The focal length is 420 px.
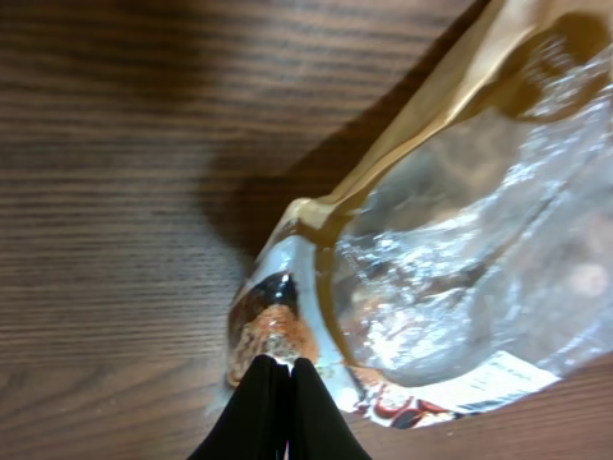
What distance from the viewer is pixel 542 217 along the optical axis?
0.340 ft

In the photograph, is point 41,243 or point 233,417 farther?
point 41,243

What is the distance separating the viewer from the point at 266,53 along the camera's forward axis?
101mm

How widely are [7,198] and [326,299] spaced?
91 mm

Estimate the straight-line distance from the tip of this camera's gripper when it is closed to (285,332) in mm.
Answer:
11

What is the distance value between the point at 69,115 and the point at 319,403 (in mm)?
89

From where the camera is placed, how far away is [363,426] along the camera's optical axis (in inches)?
8.32

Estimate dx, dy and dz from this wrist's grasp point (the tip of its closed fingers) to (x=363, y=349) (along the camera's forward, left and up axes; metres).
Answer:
(0.019, -0.022, 0.002)

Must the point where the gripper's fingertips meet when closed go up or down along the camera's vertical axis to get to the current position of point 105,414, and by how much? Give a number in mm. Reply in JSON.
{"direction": "down", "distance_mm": 44}

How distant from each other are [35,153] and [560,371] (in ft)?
0.525

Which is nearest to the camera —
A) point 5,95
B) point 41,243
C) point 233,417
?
point 233,417

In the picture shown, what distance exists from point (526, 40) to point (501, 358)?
83 millimetres

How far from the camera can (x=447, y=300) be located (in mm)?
111

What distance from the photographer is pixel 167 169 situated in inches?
4.44

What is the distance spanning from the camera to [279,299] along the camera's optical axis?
10.3cm

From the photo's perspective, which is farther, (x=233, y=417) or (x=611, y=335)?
(x=611, y=335)

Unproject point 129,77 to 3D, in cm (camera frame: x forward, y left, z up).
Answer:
(9.7, 4.3, 3.7)

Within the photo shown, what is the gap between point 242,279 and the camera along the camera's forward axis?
14.0 cm

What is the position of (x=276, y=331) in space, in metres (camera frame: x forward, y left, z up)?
(0.100, 0.007, -0.024)

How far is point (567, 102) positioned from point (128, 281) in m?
0.127

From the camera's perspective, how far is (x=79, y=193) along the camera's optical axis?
11.2 centimetres

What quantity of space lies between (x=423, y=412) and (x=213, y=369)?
0.081 meters

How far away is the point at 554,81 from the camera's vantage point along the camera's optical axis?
0.085 metres

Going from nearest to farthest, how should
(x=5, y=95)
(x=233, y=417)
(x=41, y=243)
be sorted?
(x=233, y=417) < (x=5, y=95) < (x=41, y=243)

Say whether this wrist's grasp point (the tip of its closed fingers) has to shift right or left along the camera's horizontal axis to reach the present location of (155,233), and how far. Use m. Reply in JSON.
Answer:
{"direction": "left", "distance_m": 0.039}

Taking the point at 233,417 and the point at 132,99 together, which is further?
the point at 132,99

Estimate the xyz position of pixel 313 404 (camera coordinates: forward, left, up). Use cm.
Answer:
(7.0, -0.1, -2.9)
